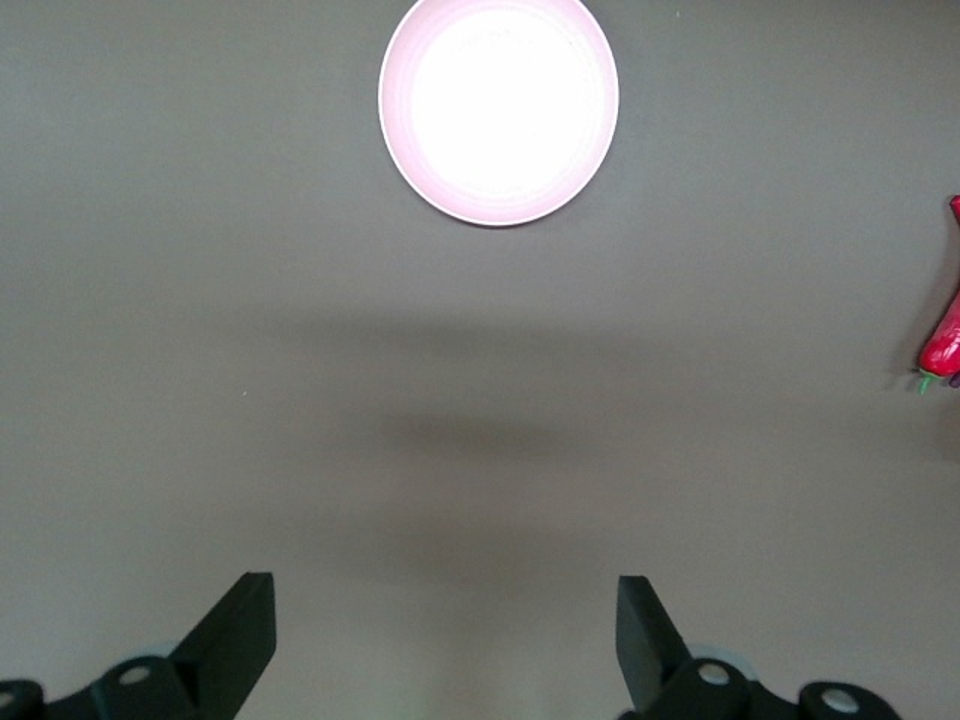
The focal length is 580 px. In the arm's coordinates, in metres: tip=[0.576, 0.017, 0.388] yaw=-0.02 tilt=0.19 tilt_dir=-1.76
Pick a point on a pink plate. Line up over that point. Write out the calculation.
Pink plate: pixel (497, 107)
Spot straight below the gripper: (486, 320)
Offset right in the image ≈ 0.012 m
Offset up in the image ≈ 0.183 m
Image right, in the arm's axes = (cos(yaw), sin(yaw)) = (cos(-0.02), sin(-0.02)) = (1.000, -0.020)
Image up, in the arm's axes = (-sin(yaw), cos(yaw)) = (0.020, 1.000)
Move = offset right × image right + offset up × image up = 0.012 × (1.000, -0.020) + 0.183 × (0.020, 1.000) = (0.016, 0.183) m
Goal = tip + move = (0.576, 0.017) + (0.016, 0.183) = (0.592, 0.200) m
Length of the move = √(0.016² + 0.183²) = 0.184 m
Lined up already (within 0.02 m)? 0.184 ≥ 0.02, so no
